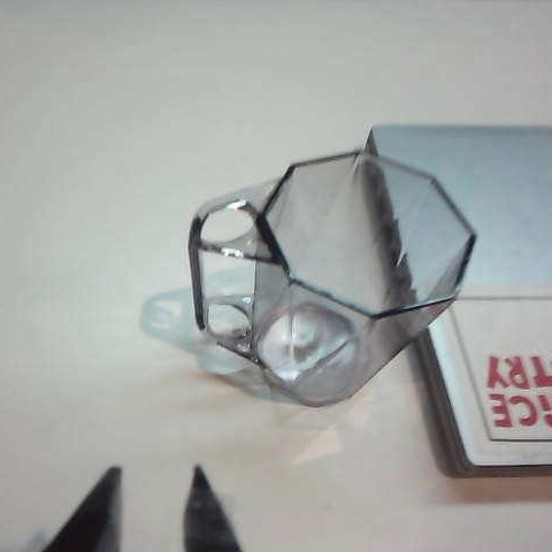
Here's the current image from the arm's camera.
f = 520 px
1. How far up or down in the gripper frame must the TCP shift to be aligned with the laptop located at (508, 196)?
down 3.4cm
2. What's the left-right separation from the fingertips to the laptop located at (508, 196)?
right 19.4cm
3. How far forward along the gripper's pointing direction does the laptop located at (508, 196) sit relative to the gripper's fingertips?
24.7cm
